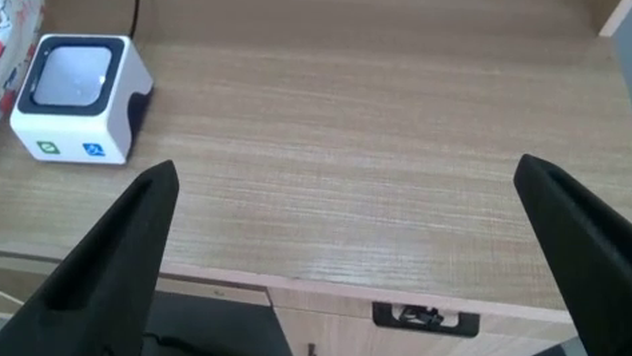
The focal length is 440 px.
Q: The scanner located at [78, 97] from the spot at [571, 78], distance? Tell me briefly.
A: They're about 52.1cm apart.
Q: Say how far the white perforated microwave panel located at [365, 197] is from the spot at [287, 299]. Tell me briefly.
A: I don't see a white perforated microwave panel.
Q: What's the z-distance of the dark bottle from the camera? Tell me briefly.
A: I don't see any dark bottle in this image.
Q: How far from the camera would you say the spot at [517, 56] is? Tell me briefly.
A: 51.9cm, roughly.
